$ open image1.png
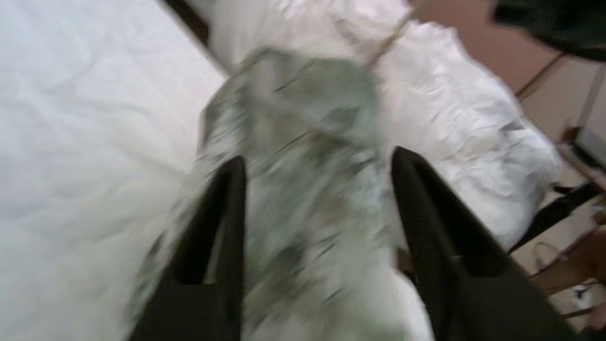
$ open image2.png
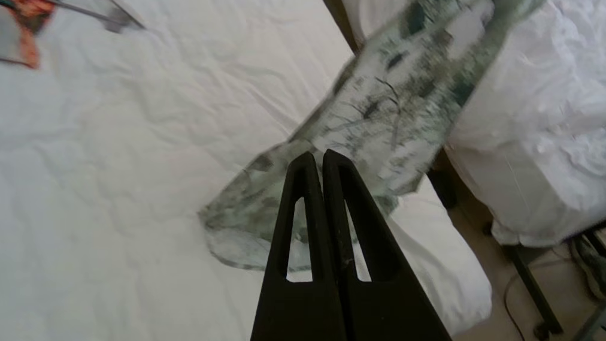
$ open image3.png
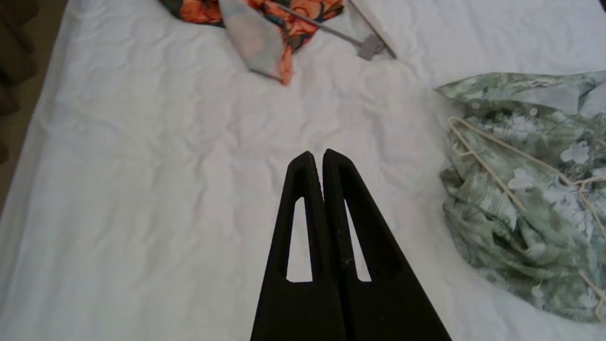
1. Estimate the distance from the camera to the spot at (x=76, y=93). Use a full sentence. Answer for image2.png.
Along the camera's viewing axis, the spot at (x=76, y=93) is 0.698 m out.
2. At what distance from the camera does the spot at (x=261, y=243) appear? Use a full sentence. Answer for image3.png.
Along the camera's viewing axis, the spot at (x=261, y=243) is 0.571 m out.
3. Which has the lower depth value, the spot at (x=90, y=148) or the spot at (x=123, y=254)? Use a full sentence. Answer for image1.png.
Checking the spot at (x=90, y=148) against the spot at (x=123, y=254), the one with less depth is the spot at (x=123, y=254).
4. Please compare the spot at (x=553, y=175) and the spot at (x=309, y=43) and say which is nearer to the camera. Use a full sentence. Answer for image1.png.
Between the spot at (x=553, y=175) and the spot at (x=309, y=43), the one more in the foreground is the spot at (x=309, y=43).
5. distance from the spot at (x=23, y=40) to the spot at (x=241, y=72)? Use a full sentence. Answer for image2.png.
The 3D distance between the spot at (x=23, y=40) and the spot at (x=241, y=72) comes to 0.415 m.
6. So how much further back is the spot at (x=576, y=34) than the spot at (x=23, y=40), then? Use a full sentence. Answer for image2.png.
The spot at (x=576, y=34) is farther from the camera than the spot at (x=23, y=40) by 0.576 m.
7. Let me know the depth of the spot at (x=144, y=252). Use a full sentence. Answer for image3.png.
As far as I can tell, the spot at (x=144, y=252) is 0.544 m from the camera.
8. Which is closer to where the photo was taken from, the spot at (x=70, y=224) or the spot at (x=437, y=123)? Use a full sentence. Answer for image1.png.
Weighing the spot at (x=70, y=224) against the spot at (x=437, y=123) for camera distance, the nearer is the spot at (x=70, y=224).
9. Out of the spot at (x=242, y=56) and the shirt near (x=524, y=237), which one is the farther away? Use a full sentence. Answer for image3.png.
Comparing the shirt near (x=524, y=237) and the spot at (x=242, y=56), the more distant object is the spot at (x=242, y=56).
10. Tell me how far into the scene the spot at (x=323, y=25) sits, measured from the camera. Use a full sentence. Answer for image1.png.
The z-distance from the camera to the spot at (x=323, y=25) is 1.222 m.
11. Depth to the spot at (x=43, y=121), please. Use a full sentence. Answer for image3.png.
Relative to the camera, the spot at (x=43, y=121) sits at a depth of 0.639 m.
